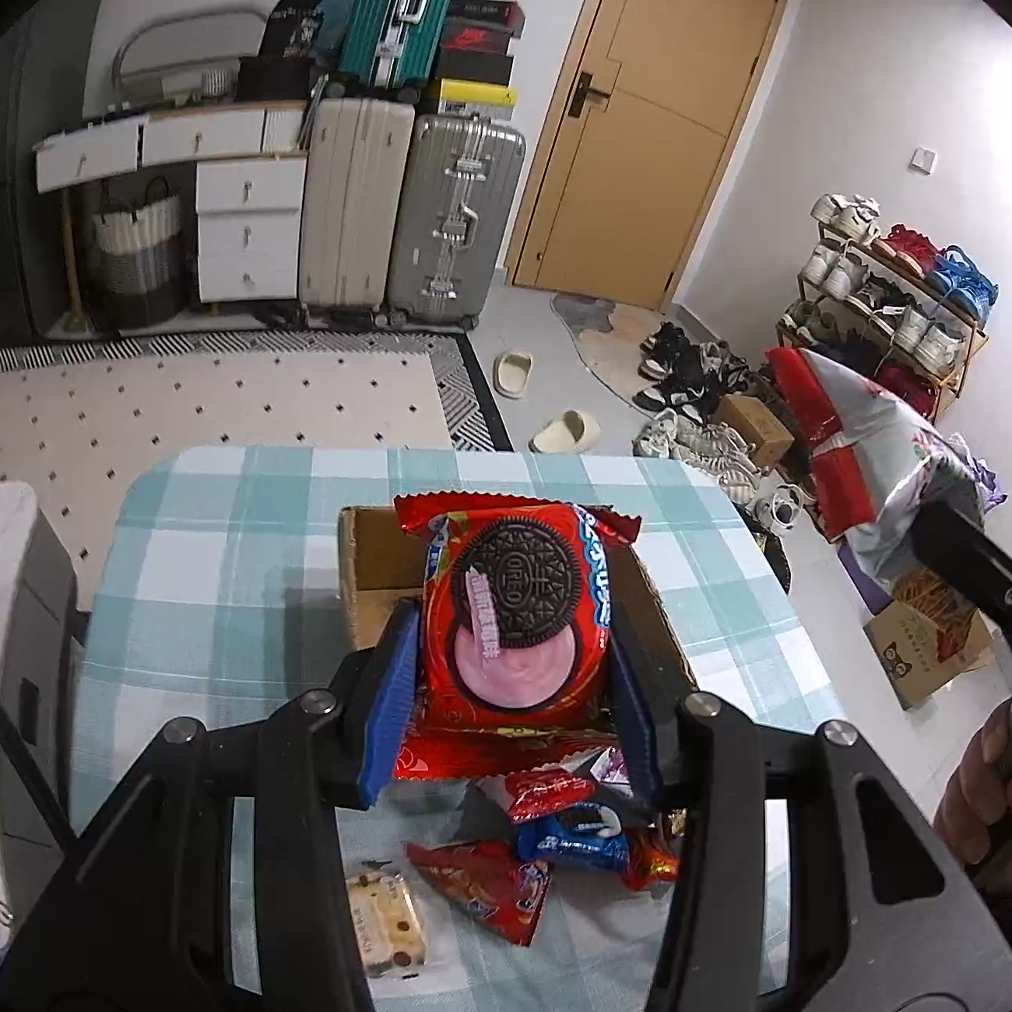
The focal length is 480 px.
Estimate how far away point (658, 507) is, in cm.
69.1
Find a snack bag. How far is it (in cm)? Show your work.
Pixel: (518, 595)
Opposite edges: (517, 496), (522, 728)
Size in pixels = sqrt((522 - 517)^2 + (728 - 496)^2) = 232 px
Physical size ≈ 5.6 cm
Depth = focal length * physical size / size in pixels = 480 * 5.6 / 232 = 11.6 cm
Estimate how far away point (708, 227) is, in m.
2.25
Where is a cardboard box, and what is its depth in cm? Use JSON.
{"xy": [743, 412], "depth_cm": 175.0}
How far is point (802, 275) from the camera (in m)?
1.62
